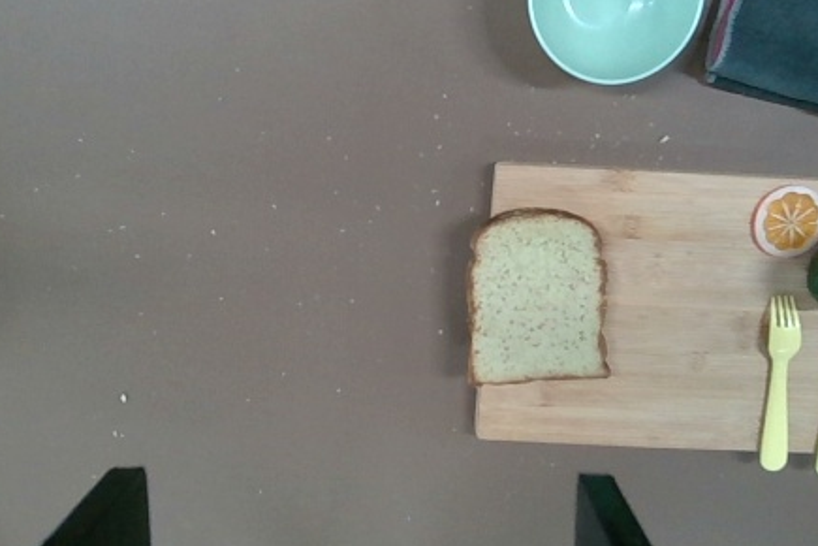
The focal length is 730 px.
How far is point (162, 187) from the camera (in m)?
0.585
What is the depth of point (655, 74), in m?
0.556
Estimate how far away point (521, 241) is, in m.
0.558
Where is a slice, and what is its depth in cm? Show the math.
Location: (538, 277)
Edges: (535, 209), (538, 378)
Span in the image = sqrt((538 - 535)**2 + (378 - 209)**2) = 169 px
True span ~ 13.9 cm
Distance = focal length * true span / span in the image = 730 * 13.9 / 169 = 60.0 cm
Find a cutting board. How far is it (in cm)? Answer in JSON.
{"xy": [694, 283], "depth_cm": 58.2}
